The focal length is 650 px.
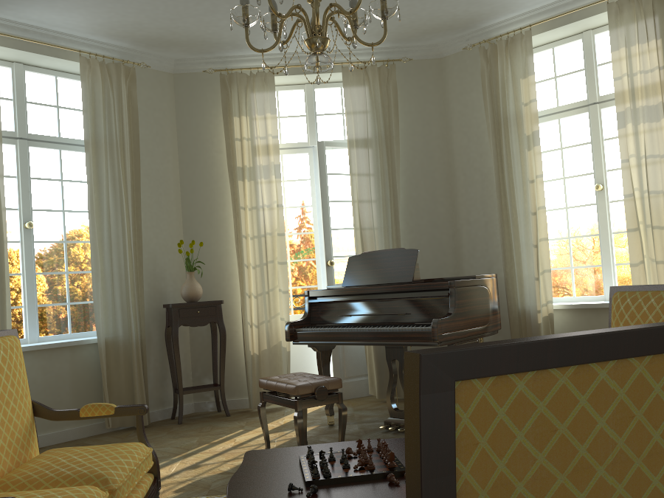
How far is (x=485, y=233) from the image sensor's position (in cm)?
656

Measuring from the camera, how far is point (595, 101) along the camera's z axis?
19.9 feet

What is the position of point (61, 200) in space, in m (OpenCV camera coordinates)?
(-2.54, -0.46, 6.18)

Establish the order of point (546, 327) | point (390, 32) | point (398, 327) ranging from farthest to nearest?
point (390, 32) > point (546, 327) > point (398, 327)

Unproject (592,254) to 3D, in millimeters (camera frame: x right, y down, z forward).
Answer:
(2452, 56, 6137)

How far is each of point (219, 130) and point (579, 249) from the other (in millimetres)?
3784

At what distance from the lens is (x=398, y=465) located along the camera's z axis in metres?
2.35

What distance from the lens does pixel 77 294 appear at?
6200mm

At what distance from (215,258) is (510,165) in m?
3.08

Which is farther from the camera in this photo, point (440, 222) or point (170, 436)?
point (440, 222)

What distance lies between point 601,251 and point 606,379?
5.56 m

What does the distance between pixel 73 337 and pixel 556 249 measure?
185 inches

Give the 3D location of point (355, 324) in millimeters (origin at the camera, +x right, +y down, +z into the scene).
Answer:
(189, 592, 5135)

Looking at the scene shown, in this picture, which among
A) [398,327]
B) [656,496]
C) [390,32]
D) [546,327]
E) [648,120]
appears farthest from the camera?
[390,32]

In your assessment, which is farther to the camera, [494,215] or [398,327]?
[494,215]

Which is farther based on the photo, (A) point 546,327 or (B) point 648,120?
(A) point 546,327

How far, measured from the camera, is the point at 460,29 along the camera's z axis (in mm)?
6436

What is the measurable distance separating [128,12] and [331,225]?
9.03 feet

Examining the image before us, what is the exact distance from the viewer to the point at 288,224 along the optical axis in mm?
7088

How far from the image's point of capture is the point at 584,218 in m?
6.19

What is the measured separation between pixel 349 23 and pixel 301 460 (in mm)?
1871

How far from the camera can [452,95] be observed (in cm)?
682

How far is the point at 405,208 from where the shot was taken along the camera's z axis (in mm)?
6811
